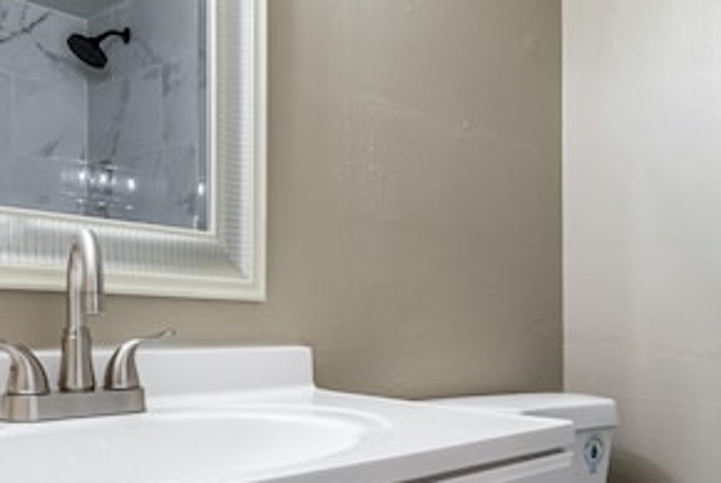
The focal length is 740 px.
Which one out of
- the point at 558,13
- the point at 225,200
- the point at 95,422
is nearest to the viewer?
the point at 95,422

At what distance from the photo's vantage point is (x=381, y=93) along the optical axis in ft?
4.14

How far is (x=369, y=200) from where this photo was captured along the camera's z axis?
4.01 feet

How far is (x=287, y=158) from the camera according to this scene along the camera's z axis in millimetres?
1131

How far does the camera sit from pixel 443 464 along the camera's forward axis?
618 millimetres

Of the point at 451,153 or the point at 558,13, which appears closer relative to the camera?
the point at 451,153

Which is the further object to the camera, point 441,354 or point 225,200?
point 441,354

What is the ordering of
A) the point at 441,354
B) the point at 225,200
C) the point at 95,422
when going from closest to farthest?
the point at 95,422 → the point at 225,200 → the point at 441,354

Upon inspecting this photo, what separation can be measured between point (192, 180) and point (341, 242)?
0.84ft

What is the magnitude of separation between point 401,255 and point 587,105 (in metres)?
0.60

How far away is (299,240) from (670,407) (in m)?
0.79

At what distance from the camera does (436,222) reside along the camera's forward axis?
1.32 m

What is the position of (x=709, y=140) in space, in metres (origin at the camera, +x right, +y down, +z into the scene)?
(0.64, -0.18, 1.36)

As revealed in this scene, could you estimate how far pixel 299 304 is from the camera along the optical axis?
1.11m

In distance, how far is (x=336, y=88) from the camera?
120 centimetres

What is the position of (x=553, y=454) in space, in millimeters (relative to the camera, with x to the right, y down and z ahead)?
(200, 220, 731)

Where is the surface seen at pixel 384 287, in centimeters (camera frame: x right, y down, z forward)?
(4, 8, 122)

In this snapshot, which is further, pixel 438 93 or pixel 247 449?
pixel 438 93

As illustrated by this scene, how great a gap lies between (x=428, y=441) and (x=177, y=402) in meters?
0.41

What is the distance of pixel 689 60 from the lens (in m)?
1.41

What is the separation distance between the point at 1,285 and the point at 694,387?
1153 mm

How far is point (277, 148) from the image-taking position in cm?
112

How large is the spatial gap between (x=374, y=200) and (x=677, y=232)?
601 mm
